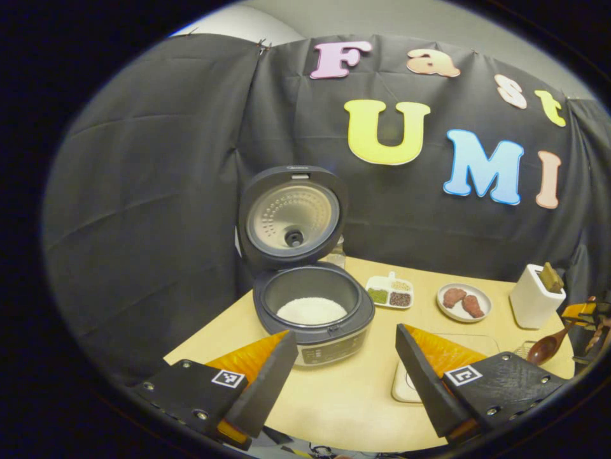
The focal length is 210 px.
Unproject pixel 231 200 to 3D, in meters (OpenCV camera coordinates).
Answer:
(-0.390, -0.170, 1.005)

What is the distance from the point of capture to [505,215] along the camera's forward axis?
58.0 centimetres

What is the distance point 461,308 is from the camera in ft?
1.583

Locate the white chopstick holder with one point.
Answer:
[534,296]

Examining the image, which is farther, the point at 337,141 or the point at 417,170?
the point at 337,141

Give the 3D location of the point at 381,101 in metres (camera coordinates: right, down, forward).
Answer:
(0.292, -0.643, 0.681)

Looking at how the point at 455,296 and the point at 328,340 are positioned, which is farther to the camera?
the point at 455,296

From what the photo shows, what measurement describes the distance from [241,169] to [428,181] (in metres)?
0.883

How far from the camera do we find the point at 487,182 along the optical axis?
1.909 feet

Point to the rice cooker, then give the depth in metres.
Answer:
[311,319], 0.445 metres

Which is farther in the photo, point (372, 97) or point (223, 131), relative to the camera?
point (223, 131)

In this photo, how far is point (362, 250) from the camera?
34.54 inches

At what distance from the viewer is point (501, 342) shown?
0.960ft

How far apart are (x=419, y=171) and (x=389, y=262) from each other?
1.572 feet

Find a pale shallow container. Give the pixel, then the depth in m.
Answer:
[403,388], 0.252 m

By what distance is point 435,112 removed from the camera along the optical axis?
0.599 meters

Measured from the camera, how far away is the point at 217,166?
2.933 feet

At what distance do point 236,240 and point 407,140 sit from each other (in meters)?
1.005

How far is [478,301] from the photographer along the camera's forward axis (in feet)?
1.620

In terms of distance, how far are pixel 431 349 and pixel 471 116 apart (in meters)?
0.996
